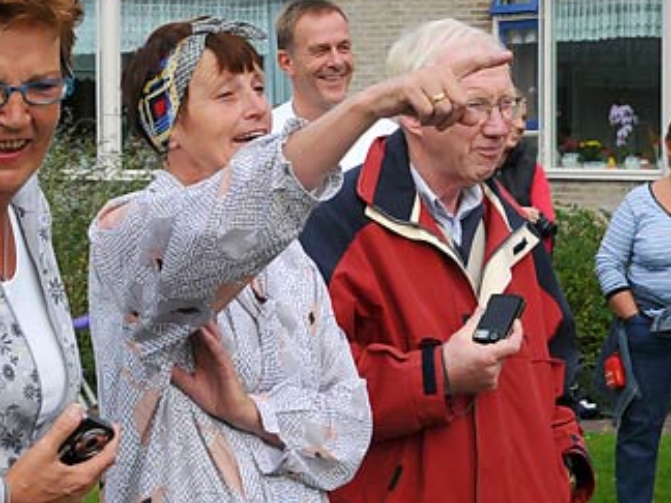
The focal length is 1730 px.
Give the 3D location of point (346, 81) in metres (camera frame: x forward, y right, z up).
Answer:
(7.34, 0.05, 0.72)

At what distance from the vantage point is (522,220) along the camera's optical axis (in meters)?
4.57

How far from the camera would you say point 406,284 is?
4.29 meters

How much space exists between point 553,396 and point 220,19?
1.46 m

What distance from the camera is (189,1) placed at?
21.0 m

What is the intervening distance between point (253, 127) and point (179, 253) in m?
0.82

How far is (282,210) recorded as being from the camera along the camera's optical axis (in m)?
2.78

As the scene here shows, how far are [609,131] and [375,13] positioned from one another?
306 cm

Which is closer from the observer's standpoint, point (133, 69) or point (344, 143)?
point (344, 143)

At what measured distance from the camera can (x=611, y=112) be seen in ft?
64.9

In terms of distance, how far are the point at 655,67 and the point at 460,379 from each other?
53.4 feet

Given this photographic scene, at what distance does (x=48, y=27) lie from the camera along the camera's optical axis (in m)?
2.91

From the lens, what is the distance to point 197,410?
349 cm

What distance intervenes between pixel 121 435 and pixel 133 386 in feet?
0.35

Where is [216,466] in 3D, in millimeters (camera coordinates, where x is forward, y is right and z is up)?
(3488, -241, -435)

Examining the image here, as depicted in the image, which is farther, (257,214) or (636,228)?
(636,228)

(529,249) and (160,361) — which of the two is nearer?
(160,361)

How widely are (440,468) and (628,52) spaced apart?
16.3m

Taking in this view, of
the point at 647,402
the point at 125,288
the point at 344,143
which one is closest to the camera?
the point at 344,143

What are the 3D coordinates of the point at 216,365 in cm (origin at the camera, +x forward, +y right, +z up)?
(347, -24, -23)

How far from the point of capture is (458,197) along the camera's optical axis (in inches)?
177

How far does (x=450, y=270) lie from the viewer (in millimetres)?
4324

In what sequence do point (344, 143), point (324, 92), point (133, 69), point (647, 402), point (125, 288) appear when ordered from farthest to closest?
point (647, 402) > point (324, 92) > point (133, 69) > point (125, 288) > point (344, 143)
